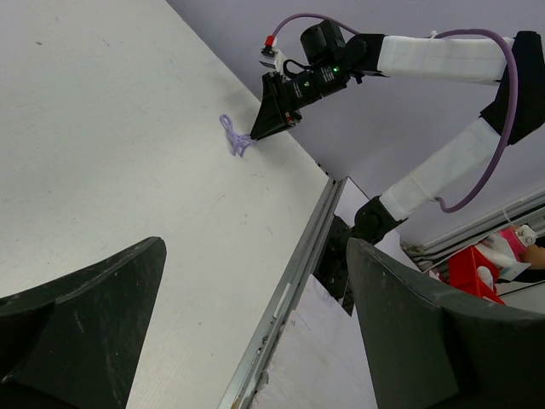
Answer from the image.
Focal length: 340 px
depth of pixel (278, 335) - 46.7 cm
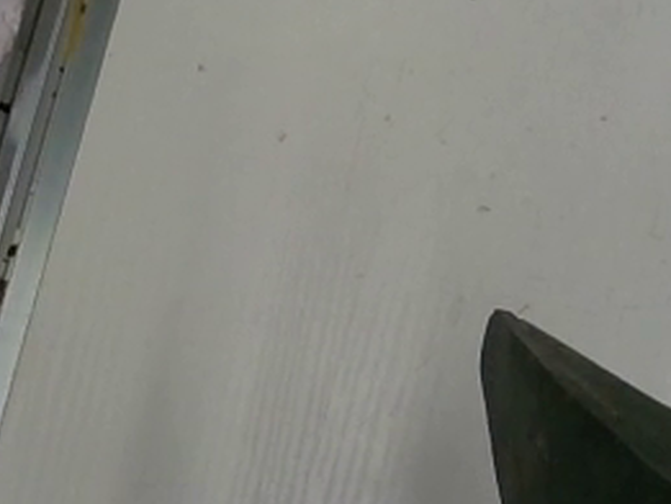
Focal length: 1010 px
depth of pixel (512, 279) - 28.4 cm
